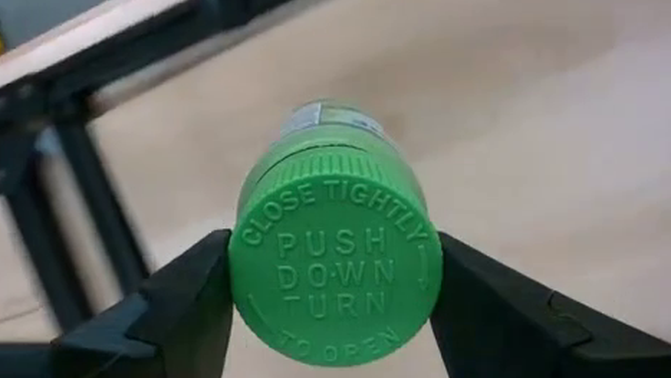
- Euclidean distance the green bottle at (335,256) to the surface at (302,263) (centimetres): 0.7
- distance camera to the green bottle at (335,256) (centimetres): 9.2
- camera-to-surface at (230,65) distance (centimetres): 21.9
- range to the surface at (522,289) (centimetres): 8.0
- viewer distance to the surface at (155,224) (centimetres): 24.0
